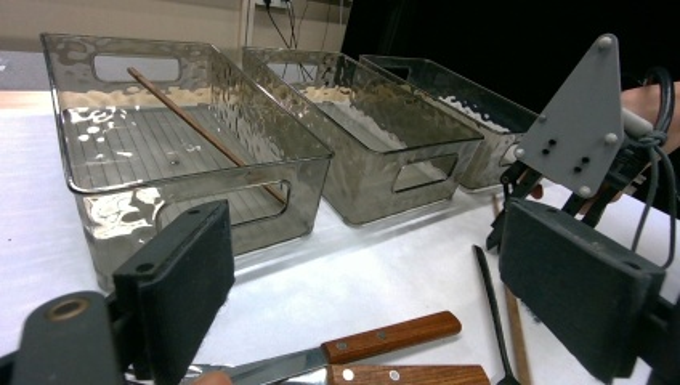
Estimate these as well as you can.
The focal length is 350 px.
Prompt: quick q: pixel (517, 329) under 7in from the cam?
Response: nope

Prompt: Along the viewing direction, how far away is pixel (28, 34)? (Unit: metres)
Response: 1.073m

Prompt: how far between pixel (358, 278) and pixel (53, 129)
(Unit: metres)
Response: 0.319m

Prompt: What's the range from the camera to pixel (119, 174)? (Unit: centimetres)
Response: 29.4cm

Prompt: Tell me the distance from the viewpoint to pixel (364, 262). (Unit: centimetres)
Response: 27.6cm

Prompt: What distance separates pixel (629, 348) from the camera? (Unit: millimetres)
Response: 66mm

